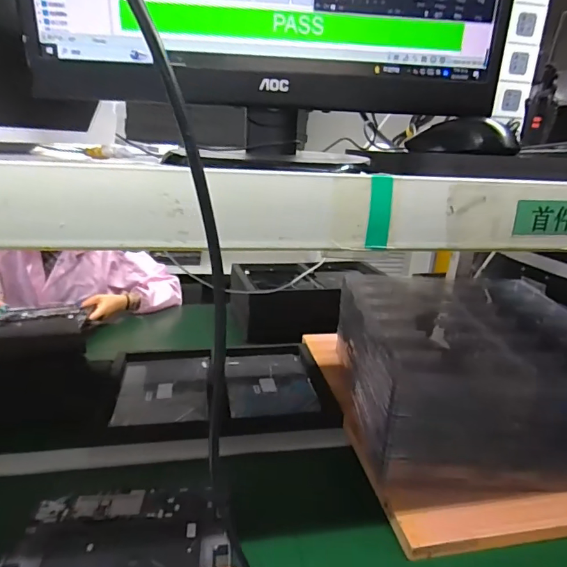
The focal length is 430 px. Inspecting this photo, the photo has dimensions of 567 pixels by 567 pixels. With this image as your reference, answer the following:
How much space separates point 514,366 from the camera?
593 millimetres

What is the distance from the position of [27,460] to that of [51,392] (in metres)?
0.135

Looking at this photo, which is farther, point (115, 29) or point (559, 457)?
point (559, 457)

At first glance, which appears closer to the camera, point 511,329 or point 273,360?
point 511,329

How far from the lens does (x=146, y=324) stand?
1.301m

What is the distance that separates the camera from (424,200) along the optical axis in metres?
0.301

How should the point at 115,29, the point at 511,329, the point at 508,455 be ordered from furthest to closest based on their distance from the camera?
the point at 511,329, the point at 508,455, the point at 115,29

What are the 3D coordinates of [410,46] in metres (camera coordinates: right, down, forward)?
(0.118, -0.219, 0.407)

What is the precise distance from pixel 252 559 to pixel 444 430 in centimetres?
30.5

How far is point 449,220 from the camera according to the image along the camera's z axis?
30.8cm

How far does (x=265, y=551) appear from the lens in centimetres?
51.8

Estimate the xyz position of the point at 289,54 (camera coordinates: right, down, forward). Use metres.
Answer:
(0.005, -0.206, 0.397)

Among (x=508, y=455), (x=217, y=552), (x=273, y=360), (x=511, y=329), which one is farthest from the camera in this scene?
(x=273, y=360)

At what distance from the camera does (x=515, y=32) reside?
75.9 cm

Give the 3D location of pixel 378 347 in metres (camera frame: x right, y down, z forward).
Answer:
(0.141, 0.095, 0.629)

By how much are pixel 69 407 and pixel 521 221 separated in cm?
80.9

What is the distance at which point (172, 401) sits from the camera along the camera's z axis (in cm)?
80.8

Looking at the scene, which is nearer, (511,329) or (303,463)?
(303,463)

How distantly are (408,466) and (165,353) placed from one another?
0.601m

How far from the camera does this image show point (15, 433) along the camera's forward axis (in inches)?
30.06

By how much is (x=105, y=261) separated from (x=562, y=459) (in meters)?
1.198

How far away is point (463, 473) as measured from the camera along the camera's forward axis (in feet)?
1.982

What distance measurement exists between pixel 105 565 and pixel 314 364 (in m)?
0.543
